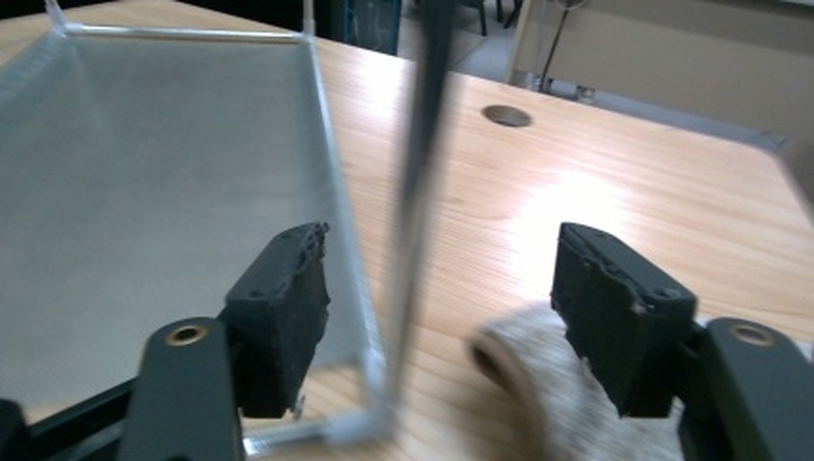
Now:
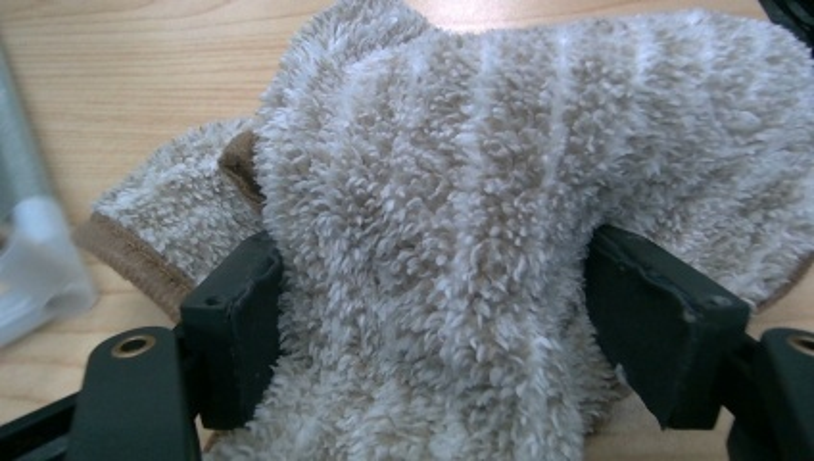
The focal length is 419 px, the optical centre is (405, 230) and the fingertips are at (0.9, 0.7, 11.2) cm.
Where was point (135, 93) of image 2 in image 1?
[451, 256]
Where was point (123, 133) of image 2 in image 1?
[445, 279]
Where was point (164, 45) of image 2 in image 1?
[466, 231]
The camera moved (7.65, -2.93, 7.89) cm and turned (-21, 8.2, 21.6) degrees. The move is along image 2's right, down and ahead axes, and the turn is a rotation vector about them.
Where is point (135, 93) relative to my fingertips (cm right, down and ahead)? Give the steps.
Match in image 1: (451, 256)
Lens distortion: small
Without the rotation = (451, 256) rotated by (21, -8.2, -21.6) degrees = (369, 94)
Disparity in x = 369 - 135 = 234 px
Pixels from centre = 369 - 405 = -36 px
Depth = (focal length × move right - pixels from centre × move ahead) / disparity = (419 × 7.65 - (-36) × 7.89) / 234 = (3205.35 - (-284.04)) / 234 = 3489.39 / 234 = 14.9 cm
Right of the camera = (x - centre x) × depth / focal length = (135 - 405) × 14.9 / 419 = -9.6 cm
Down from the camera = (y - centre y) × depth / focal length = (93 - 230) × 14.9 / 419 = -4.9 cm
Offset = (right, down, depth) - fingertips = (-9.6, -4.9, 14.9) - (0.9, 0.7, 11.2) = (-10.5, -5.6, 3.7) cm
If I closed now, would that point be between the fingertips? no
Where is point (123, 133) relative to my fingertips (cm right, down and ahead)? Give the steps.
Match in image 1: (445, 279)
Lens distortion: small
Without the rotation = (445, 279) rotated by (21, -8.2, -21.6) degrees = (372, 119)
Disparity in x = 372 - 123 = 249 px
Pixels from centre = 372 - 405 = -33 px
Depth = (focal length × move right - pixels from centre × move ahead) / disparity = (419 × 7.65 - (-33) × 7.89) / 249 = (3205.35 - (-260.37)) / 249 = 3465.72 / 249 = 13.9 cm
Right of the camera = (x - centre x) × depth / focal length = (123 - 405) × 13.9 / 419 = -9.4 cm
Down from the camera = (y - centre y) × depth / focal length = (133 - 230) × 13.9 / 419 = -3.2 cm
Offset = (right, down, depth) - fingertips = (-9.4, -3.2, 13.9) - (0.9, 0.7, 11.2) = (-10.3, -3.9, 2.7) cm
If I closed now, would that point be between the fingertips? no
